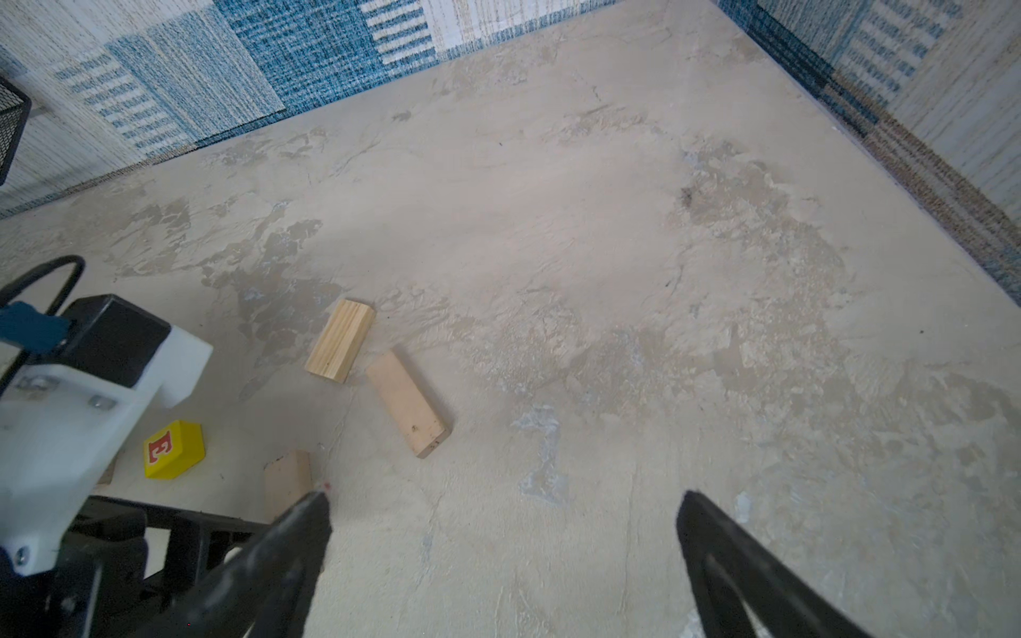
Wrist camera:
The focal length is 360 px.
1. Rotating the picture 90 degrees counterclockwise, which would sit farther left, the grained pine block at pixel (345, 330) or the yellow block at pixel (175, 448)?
the grained pine block
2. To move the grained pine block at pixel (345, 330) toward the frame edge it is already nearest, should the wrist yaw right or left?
right
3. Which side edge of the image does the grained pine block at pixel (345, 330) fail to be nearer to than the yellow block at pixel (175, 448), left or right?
left
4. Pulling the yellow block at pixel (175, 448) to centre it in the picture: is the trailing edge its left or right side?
left
